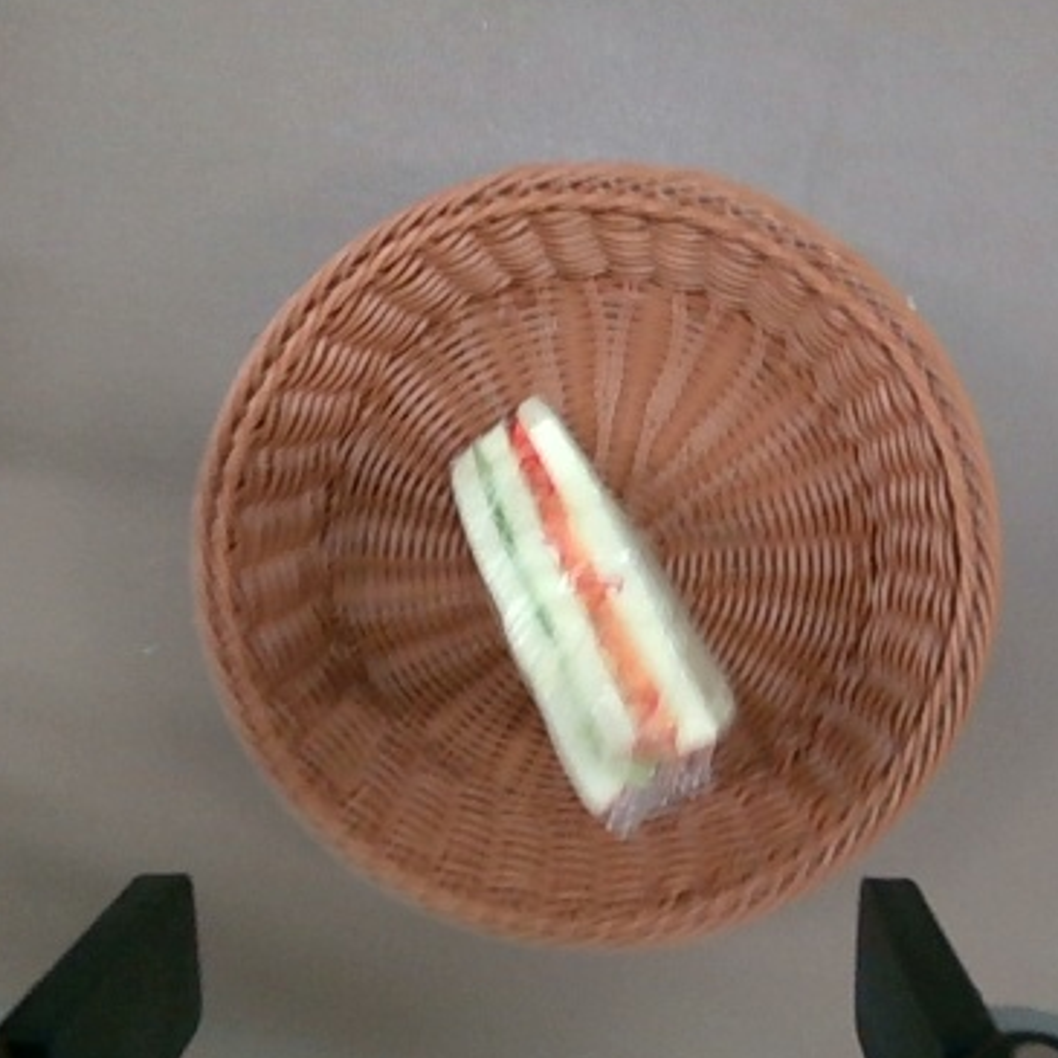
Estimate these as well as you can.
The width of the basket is eleven inches.
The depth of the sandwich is fourteen inches.
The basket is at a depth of eighteen inches.
